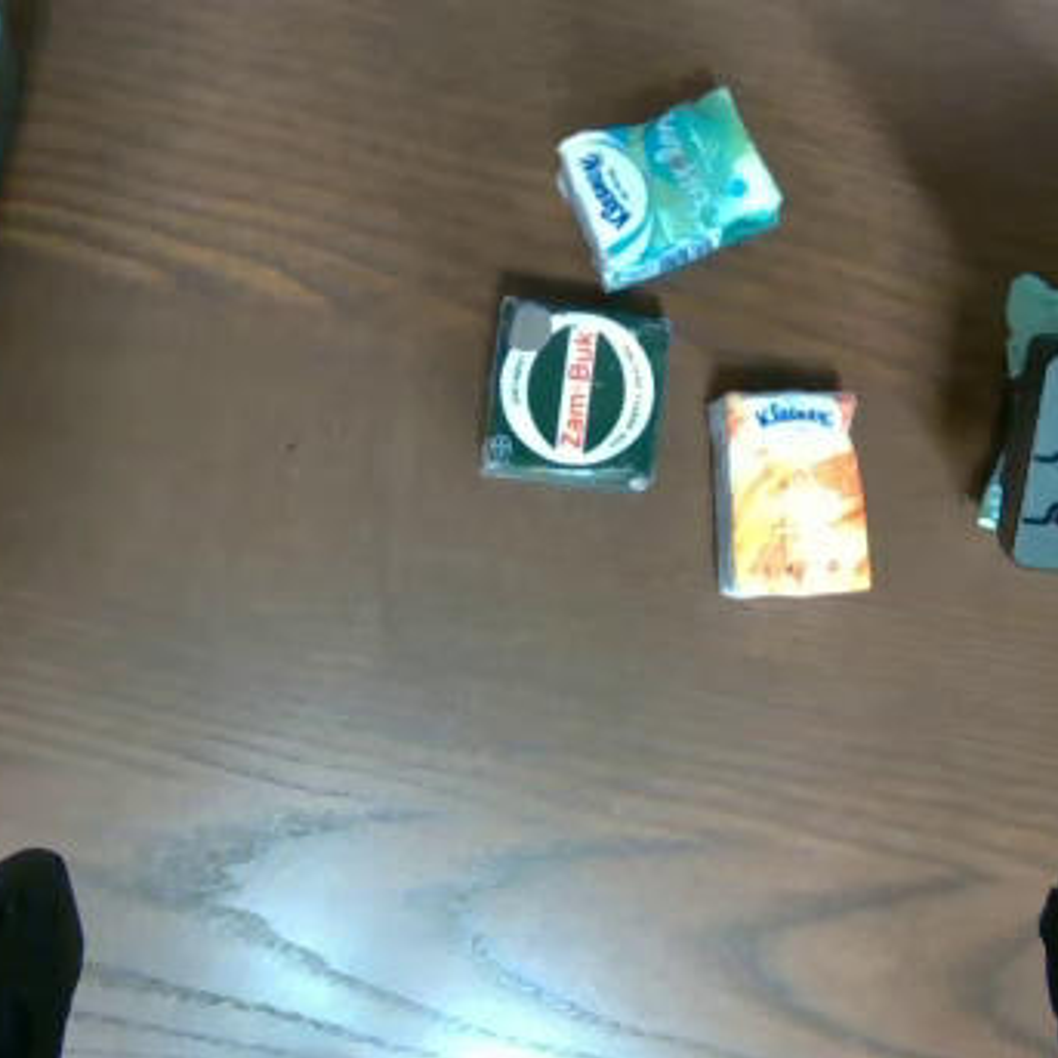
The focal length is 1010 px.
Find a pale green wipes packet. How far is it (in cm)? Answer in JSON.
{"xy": [664, 183], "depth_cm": 35.7}
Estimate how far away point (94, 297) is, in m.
0.370
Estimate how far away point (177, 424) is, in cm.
37.0
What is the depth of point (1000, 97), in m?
0.410
